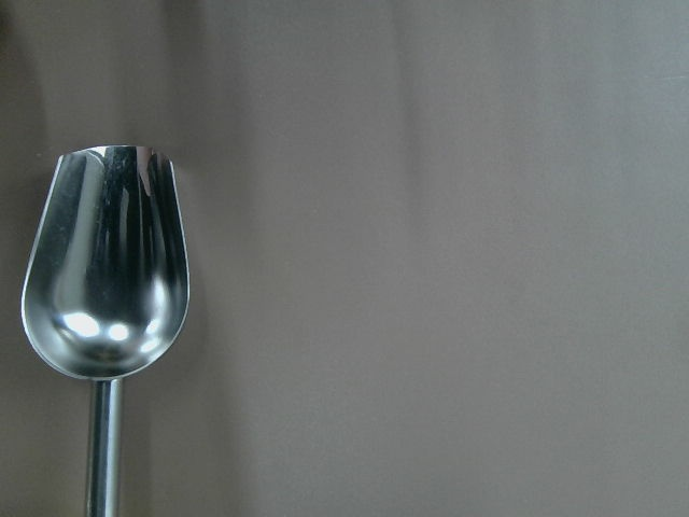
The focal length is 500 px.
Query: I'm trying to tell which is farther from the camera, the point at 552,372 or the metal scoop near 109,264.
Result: the point at 552,372
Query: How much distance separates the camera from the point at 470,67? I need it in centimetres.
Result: 34.3 cm
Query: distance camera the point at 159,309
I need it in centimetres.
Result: 30.8 cm
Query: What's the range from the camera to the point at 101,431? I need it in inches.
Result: 11.6 in
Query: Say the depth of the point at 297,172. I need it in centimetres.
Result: 33.9 cm
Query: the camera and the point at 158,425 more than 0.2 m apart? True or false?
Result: true
